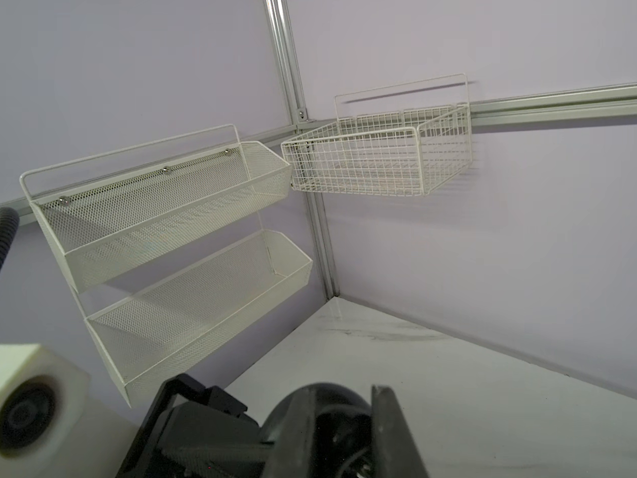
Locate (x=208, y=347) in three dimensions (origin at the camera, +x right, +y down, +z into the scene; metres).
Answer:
(-0.162, 0.148, 0.530)

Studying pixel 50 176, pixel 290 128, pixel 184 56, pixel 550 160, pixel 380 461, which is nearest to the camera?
pixel 380 461

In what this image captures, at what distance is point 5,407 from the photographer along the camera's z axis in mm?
111

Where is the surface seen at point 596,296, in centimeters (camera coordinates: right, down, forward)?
(40.1, 7.6, 47.1)

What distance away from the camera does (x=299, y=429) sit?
8.0 cm

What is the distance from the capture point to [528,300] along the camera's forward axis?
21.53 inches

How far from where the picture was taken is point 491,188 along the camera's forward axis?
1.694ft

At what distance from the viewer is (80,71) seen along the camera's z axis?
0.492 metres

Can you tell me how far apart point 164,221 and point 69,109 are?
0.215 m

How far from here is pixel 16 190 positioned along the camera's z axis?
0.469 metres

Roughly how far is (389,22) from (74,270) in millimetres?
543

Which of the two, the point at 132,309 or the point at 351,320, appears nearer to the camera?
the point at 132,309

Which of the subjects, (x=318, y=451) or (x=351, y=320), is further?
(x=351, y=320)

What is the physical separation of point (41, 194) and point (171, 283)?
0.212 meters

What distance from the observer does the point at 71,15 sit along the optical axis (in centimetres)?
47.5

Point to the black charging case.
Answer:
[317, 396]

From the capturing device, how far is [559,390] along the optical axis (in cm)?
50.1

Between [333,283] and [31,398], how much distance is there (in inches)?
31.13
